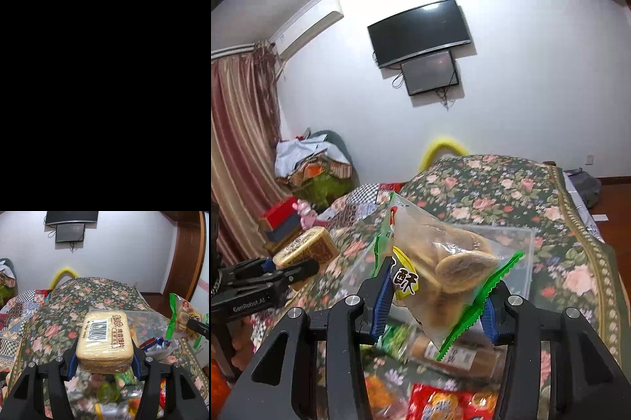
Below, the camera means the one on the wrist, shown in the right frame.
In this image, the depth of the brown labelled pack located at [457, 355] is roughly 0.183 m.
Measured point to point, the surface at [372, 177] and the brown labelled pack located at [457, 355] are 1.833 m apart.
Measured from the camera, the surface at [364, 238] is 0.478 m away.
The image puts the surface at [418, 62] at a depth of 1.158 m.
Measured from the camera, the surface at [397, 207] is 0.127 m away.
